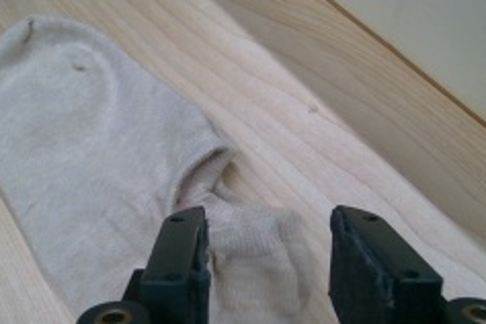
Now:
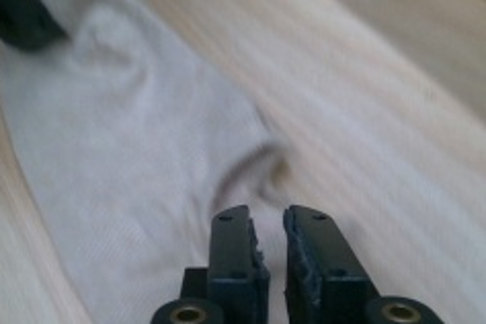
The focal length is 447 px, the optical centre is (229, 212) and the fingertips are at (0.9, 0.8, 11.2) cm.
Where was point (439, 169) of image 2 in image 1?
[317, 170]
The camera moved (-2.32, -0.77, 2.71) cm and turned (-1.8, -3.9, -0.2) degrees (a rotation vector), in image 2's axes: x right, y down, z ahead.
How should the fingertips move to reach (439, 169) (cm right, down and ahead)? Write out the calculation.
Match in image 1: (317, 170)
Lens distortion: small
Corrected for the turn = (317, 170) rotated by (1.8, 3.9, 0.2) degrees = (350, 155)
Disparity in x = 350 - 439 = -89 px
Pixels from centre = 350 - 229 = 121 px
Depth = (focal length · move right - pixels from centre · move ahead) / disparity = (447 · (-2.32) - 121 · 2.71) / (-89) = (-1037.04 - 327.91) / (-89) = -1364.95 / (-89) = 15.3 cm
Right of the camera = (x - centre x) · depth / focal length = (439 - 229) · 15.3 / 447 = 7.2 cm
Down from the camera = (y - centre y) · depth / focal length = (169 - 212) · 15.3 / 447 = -1.5 cm
Offset = (right, down, depth) - fingertips = (7.2, -1.5, 15.3) - (0.9, 0.8, 11.2) = (6.3, -2.3, 4.1) cm
Between the fingers? no
